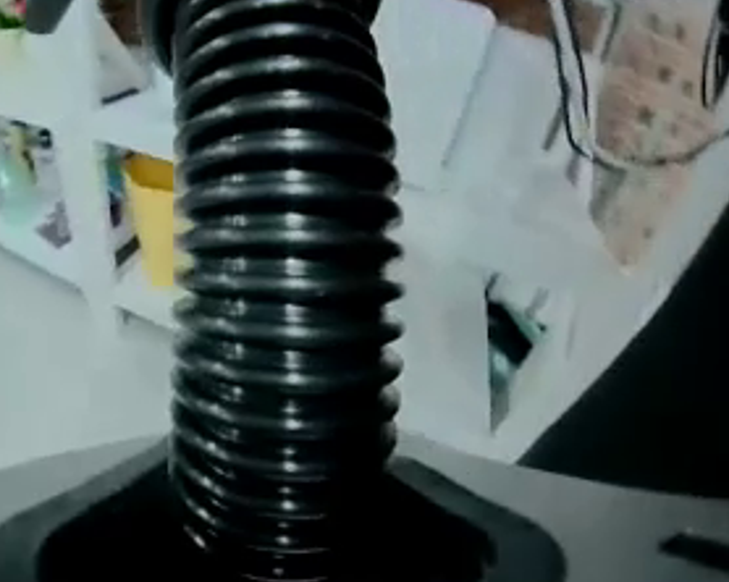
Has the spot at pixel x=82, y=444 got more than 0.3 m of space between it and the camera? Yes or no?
yes

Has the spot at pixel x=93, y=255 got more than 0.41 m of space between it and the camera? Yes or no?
yes

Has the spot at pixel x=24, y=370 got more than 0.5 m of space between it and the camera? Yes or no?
yes

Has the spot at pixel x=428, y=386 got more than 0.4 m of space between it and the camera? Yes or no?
yes

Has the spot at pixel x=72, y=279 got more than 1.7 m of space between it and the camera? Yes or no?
no

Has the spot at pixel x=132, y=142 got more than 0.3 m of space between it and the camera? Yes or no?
yes

